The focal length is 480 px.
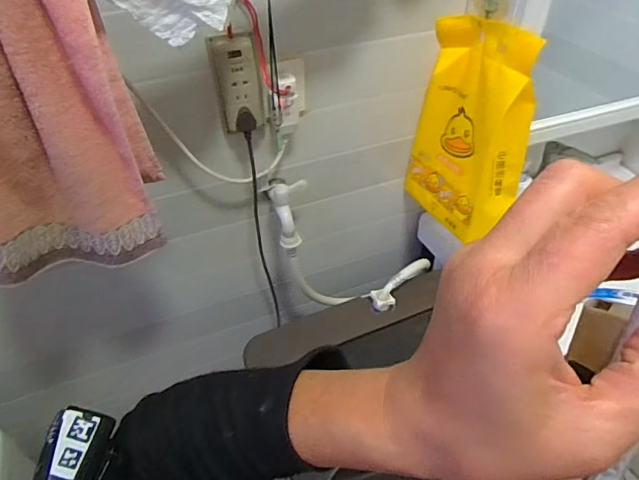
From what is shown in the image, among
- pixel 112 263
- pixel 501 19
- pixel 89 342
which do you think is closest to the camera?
pixel 112 263

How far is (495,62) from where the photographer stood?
2.458 ft

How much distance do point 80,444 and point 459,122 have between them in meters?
0.751

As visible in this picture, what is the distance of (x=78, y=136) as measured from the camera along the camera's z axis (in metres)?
0.516

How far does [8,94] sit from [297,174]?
0.503 metres

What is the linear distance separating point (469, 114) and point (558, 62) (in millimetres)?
712

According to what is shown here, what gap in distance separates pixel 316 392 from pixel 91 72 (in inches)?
16.11

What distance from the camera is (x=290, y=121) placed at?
753 mm

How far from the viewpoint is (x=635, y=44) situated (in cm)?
119.2

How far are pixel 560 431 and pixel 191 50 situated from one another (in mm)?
661

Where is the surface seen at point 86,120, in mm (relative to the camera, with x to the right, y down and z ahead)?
(-262, -135, 519)

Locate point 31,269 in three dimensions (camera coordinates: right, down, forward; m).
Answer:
(-0.356, 0.035, 0.577)

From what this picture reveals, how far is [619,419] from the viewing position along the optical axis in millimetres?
159

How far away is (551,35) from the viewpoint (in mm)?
1303

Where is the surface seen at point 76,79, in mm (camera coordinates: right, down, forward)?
(-261, -173, 493)

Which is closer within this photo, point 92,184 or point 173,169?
point 92,184

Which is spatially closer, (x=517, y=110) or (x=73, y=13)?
(x=73, y=13)

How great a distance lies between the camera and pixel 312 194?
92.9cm

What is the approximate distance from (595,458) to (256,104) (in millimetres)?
650

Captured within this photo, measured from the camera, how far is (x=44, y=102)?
47.2 cm

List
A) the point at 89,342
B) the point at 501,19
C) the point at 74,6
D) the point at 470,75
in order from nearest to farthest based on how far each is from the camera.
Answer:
1. the point at 74,6
2. the point at 501,19
3. the point at 470,75
4. the point at 89,342

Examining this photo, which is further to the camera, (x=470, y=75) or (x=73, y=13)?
(x=470, y=75)

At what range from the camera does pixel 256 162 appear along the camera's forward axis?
2.602ft
